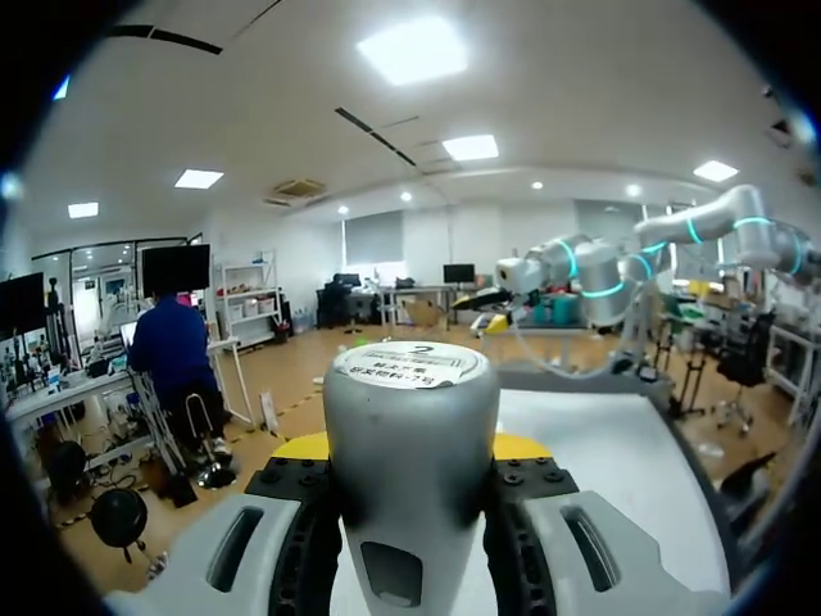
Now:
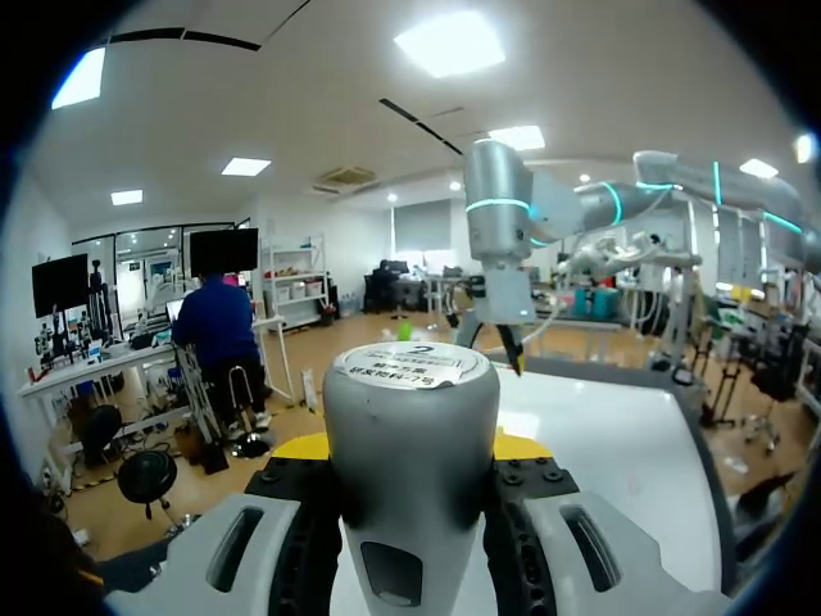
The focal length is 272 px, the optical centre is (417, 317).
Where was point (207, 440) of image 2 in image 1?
[172, 471]
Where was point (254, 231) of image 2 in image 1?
[206, 247]
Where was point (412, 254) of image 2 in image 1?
[364, 267]
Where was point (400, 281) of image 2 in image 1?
[353, 295]
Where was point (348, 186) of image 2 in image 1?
[299, 199]
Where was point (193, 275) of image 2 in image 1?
[145, 295]
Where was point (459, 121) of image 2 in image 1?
[414, 130]
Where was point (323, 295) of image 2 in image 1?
[276, 312]
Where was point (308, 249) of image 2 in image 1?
[260, 265]
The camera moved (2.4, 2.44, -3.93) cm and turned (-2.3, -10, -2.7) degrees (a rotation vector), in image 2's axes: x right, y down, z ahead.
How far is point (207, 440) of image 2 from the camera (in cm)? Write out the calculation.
In image 1: (172, 471)
Lens distortion: too large to triangulate
Estimated depth ~ 131.0 cm
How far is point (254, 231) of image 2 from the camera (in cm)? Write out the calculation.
In image 1: (206, 247)
Lens distortion: too large to triangulate
Estimated depth ~ 188.5 cm
